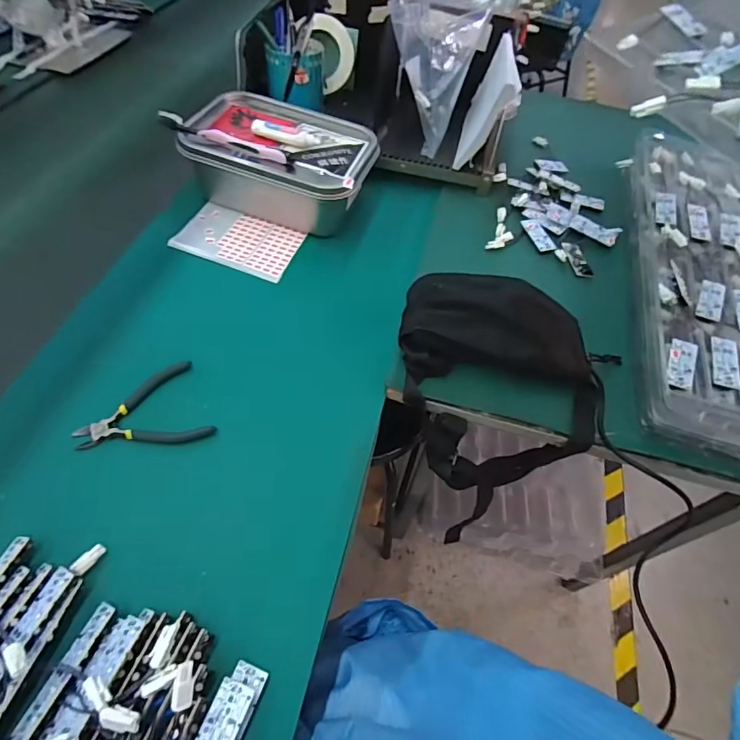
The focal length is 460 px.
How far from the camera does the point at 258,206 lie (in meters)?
0.653

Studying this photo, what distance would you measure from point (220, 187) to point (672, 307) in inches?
23.94

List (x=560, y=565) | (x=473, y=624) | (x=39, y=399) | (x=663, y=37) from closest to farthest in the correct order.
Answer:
(x=39, y=399) < (x=663, y=37) < (x=560, y=565) < (x=473, y=624)

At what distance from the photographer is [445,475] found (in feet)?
1.672

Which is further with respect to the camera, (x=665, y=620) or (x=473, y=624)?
(x=665, y=620)

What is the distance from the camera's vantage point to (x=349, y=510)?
0.426 meters

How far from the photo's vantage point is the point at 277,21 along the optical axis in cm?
69.7

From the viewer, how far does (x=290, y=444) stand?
46.6 cm

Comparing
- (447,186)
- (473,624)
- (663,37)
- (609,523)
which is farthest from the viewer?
(609,523)

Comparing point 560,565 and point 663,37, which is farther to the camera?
point 560,565

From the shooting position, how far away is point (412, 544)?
114.4 centimetres

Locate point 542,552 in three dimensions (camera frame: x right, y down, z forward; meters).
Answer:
(0.316, 0.333, 0.839)

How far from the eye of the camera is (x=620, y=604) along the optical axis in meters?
1.092

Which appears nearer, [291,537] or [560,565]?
[291,537]

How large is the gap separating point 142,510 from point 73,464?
80mm

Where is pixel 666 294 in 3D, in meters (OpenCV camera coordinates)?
(0.345, -0.088, 0.534)

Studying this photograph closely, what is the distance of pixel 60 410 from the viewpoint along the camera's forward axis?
1.440 ft

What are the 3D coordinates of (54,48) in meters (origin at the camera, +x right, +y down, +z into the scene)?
(-0.609, -0.621, 0.888)

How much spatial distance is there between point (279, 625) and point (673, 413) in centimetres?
41.0

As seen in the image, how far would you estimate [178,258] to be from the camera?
0.586 metres

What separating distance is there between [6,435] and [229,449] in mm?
198

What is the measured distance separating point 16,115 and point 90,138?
121mm

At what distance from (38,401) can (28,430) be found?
2.9 cm
